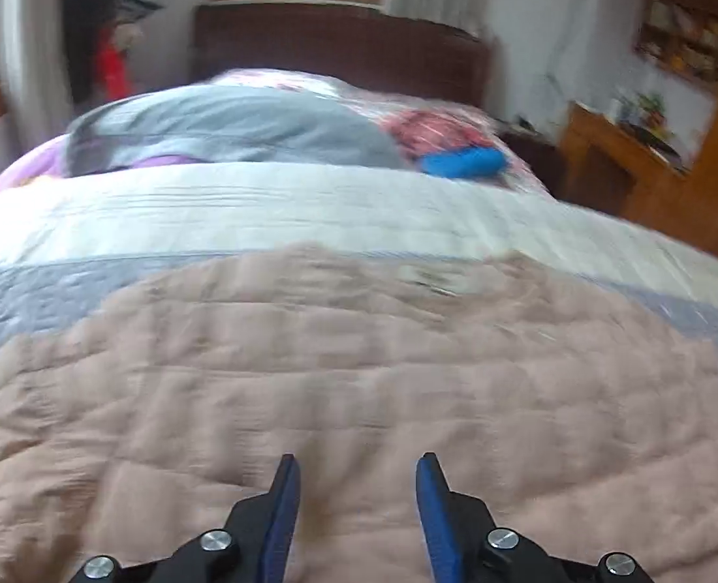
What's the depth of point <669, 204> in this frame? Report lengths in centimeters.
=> It's 158.3 cm away.
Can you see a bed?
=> yes
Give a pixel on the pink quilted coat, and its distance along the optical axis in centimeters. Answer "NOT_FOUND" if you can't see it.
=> <359, 375>, 22.0 cm
